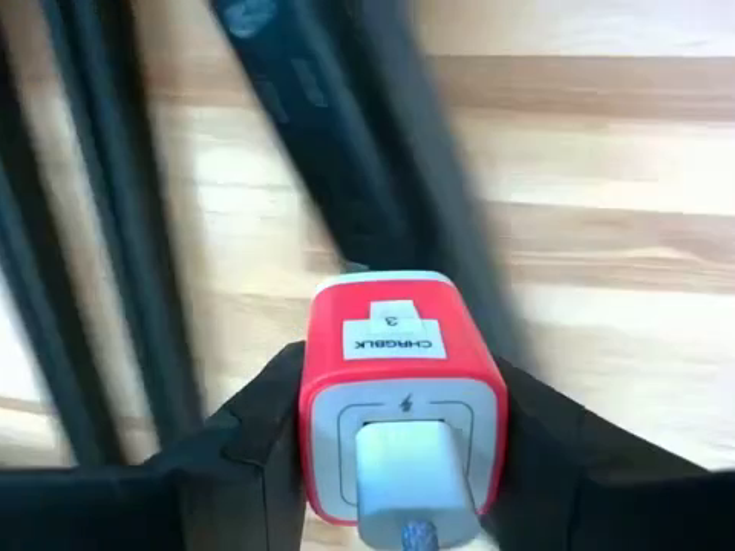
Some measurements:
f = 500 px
[request] What depth would a depth sensor at the camera report for the surface at column 535, row 141 (centimetres)? Roughly is fine.
[reply] 16
[request] Is the surface at column 617, row 444 set back farther from the camera than the surface at column 668, row 303?
[reply] no
[request] Need to know how much deeper the surface at column 228, row 199 is than the surface at column 311, row 365. I need it in centimetres. Roughly is fine.
[reply] 11
[request] Where along the depth axis is the surface at column 435, row 406, counting from the camera (centimetres)? Roughly is fine.
[reply] 8
[request] Looking at this photo, what's the depth of the surface at column 276, row 184 (centimetres)? Roughly is fine.
[reply] 18
[request] Between the surface at column 228, row 199 and the surface at column 617, row 444, what's the distance (centimetres)? Roughly is fine.
[reply] 16
